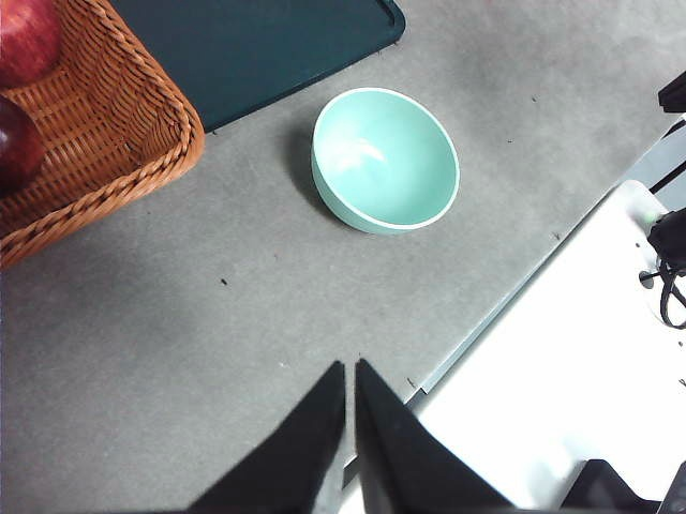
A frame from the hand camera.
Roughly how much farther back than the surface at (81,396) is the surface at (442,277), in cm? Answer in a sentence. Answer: My estimate is 11.9 cm.
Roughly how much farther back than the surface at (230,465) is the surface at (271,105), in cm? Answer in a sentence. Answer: My estimate is 10.1 cm.
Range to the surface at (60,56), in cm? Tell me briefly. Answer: Around 34.4 cm.
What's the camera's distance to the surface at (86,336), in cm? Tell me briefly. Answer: Somewhere near 30.7 cm.
